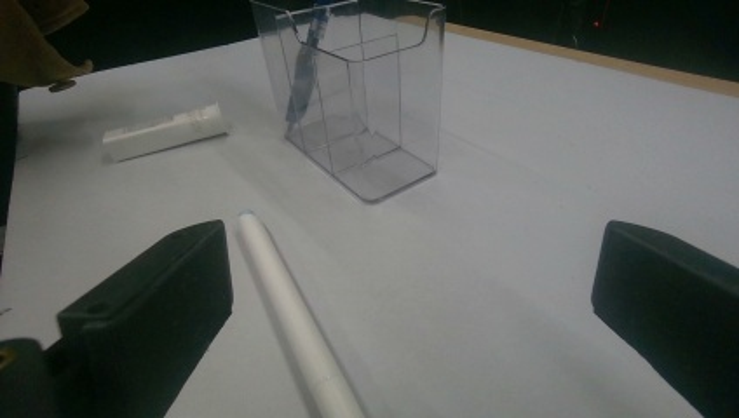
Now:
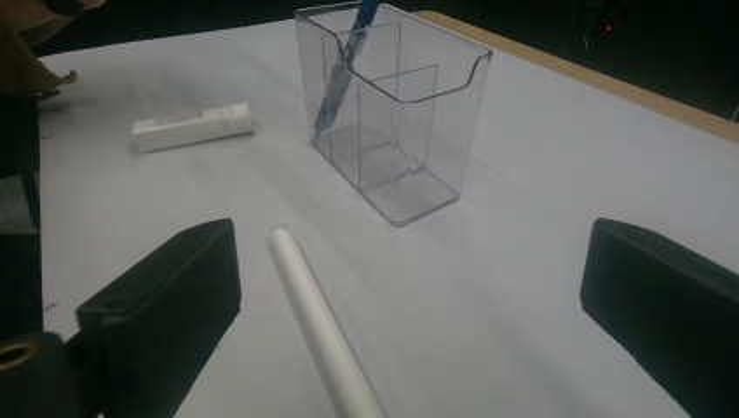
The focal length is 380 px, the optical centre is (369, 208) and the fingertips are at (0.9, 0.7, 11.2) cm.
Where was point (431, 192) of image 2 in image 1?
[405, 168]
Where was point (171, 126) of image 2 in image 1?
[142, 132]
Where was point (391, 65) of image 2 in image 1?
[353, 39]
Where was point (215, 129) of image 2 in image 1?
[187, 132]
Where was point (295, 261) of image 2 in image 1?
[261, 243]
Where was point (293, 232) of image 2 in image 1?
[260, 217]
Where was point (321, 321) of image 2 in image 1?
[285, 299]
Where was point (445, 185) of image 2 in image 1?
[420, 160]
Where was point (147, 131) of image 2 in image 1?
[117, 139]
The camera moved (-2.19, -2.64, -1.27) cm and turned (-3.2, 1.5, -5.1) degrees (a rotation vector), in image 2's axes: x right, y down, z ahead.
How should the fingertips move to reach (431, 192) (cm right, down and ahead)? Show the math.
Match in image 1: (405, 168)
Lens distortion: small
With the camera's turn undone = (405, 168) rotated by (3.2, -1.5, 5.1) degrees = (400, 149)
Disparity in y = 149 − 192 = -43 px
Pixels from centre = 149 − 208 = -59 px
Depth = (focal length × move down − pixels from centre × move ahead) ÷ disparity = (380 × (-2.64) − (-59) × (-1.27)) ÷ (-43) = (-1003.2 − 74.93) ÷ (-43) = -1078.13 ÷ (-43) = 25.1 cm
Right of the camera = (x − centre x) × depth ÷ focal length = (431 − 369) × 25.1 ÷ 380 = 4.1 cm
Down from the camera = (y − centre y) × depth ÷ focal length = (192 − 208) × 25.1 ÷ 380 = -1.1 cm
Offset = (right, down, depth) − fingertips = (4.1, -1.1, 25.1) − (0.9, 0.7, 11.2) = (3.2, -1.8, 13.9) cm
Between the fingers? no
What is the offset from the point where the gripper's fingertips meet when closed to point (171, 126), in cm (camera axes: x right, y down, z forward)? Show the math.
Match in image 1: (142, 132)
Lens distortion: small
With the camera's turn undone = (142, 132) rotated by (3.2, -1.5, 5.1) degrees = (134, 87)
Disparity in y = 87 − 126 = -39 px
Pixels from centre = 87 − 208 = -121 px
Depth = (focal length × move down − pixels from centre × move ahead) ÷ disparity = (380 × (-2.64) − (-121) × (-1.27)) ÷ (-39) = (-1003.2 − 153.67) ÷ (-39) = -1156.87 ÷ (-39) = 29.7 cm
Right of the camera ≈ -15.6 cm
Down from the camera ≈ -6.5 cm
Offset = (right, down, depth) − fingertips = (-15.6, -6.5, 29.7) − (0.9, 0.7, 11.2) = (-16.5, -7.2, 18.5) cm
Between the fingers? no
